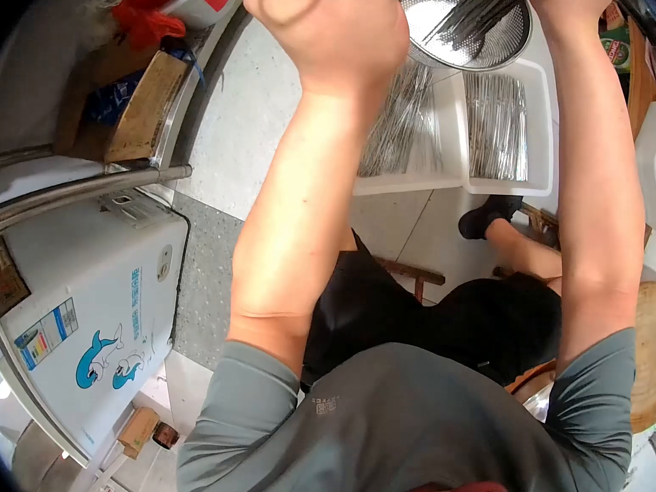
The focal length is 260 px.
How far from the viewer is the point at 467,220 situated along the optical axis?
69.5 cm

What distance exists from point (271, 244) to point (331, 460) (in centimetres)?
17.6

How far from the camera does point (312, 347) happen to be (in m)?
0.36

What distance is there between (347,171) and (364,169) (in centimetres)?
56.4

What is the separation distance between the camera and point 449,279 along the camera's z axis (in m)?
0.78

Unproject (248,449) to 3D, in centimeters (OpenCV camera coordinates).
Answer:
(-6.7, 16.1, 15.3)

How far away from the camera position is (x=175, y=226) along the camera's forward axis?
2.398ft

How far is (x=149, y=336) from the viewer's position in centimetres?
74.6

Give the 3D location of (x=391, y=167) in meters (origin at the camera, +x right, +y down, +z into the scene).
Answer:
(0.177, -0.222, 0.696)

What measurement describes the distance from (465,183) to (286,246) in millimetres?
564

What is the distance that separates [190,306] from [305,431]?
94.1cm

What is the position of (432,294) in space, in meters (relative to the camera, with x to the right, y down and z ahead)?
(0.325, 0.151, 0.760)

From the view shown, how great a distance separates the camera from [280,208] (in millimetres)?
172

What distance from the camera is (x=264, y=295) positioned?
0.21 m

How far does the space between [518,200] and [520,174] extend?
8.6 centimetres

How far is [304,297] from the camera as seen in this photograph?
0.23m

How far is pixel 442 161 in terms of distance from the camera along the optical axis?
666 mm
